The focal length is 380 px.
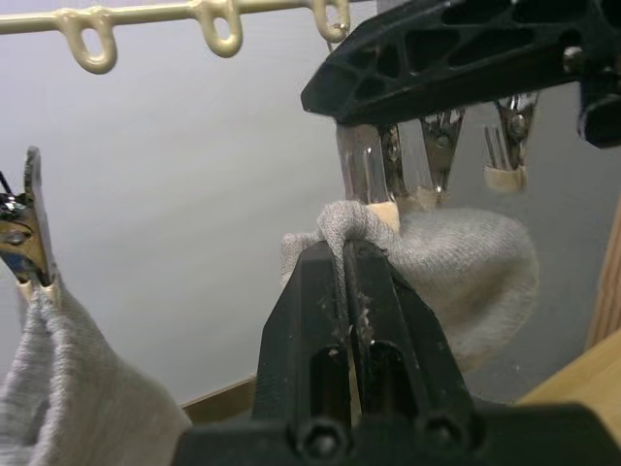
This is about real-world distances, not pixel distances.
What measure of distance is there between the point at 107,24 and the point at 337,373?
0.13 metres

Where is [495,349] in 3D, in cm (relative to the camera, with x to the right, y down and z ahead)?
(5.7, 3.6, 11.6)

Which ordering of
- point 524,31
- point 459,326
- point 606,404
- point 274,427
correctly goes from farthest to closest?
point 606,404 > point 459,326 > point 524,31 > point 274,427

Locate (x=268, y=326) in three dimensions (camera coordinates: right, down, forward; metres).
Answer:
(-0.008, 0.018, 0.074)

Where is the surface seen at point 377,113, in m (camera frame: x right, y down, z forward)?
(0.019, -0.034, 0.108)

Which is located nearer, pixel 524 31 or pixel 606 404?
pixel 524 31

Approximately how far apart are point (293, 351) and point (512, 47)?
0.07 metres

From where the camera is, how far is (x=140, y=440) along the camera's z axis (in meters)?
0.15

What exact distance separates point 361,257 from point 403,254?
0.02m

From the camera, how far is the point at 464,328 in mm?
113

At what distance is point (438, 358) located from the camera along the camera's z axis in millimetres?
62

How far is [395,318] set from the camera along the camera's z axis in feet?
0.22

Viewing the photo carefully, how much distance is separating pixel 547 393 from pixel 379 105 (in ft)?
0.99

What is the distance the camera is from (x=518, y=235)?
0.358 ft

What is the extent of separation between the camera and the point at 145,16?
12.6 centimetres

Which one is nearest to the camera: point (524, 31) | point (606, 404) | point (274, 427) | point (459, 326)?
point (274, 427)

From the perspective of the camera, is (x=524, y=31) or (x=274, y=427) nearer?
(x=274, y=427)

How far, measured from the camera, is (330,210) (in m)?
0.10

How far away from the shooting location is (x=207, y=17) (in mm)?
129

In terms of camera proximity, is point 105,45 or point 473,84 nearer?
point 473,84

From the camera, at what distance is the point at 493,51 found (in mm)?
80

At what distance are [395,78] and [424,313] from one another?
0.06 meters
